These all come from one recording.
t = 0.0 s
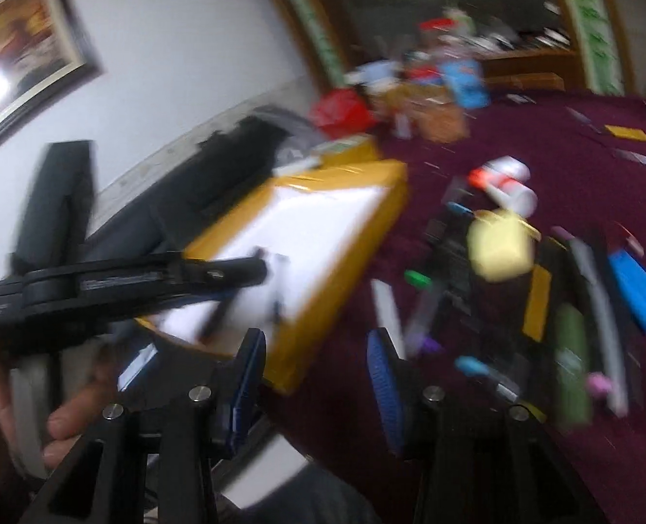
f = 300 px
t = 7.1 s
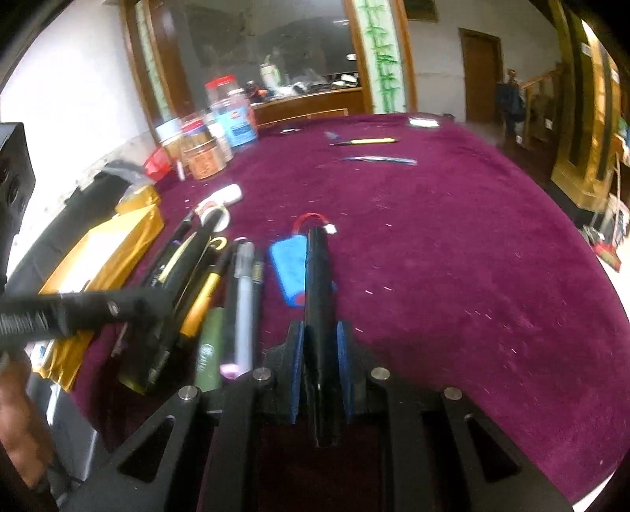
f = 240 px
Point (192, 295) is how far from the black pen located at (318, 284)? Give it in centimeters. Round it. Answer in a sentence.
That's roughly 13 cm.

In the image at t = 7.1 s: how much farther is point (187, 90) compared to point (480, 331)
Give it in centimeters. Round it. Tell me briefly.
Around 110 cm deeper.

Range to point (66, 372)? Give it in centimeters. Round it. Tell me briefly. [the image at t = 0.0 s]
11 cm.

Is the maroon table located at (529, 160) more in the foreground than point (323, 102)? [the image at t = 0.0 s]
yes

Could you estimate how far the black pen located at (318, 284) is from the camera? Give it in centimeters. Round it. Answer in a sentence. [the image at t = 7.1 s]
The black pen located at (318, 284) sits about 15 cm away.

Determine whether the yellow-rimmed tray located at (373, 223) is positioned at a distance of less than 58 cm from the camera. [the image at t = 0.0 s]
yes

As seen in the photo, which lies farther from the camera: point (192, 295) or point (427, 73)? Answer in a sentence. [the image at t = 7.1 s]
Point (427, 73) is further.

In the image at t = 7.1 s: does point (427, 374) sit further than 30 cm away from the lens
no

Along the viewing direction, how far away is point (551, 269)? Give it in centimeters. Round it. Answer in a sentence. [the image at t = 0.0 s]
I'd say 17 cm.

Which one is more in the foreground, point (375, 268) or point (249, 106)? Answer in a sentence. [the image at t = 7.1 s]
That's point (375, 268).

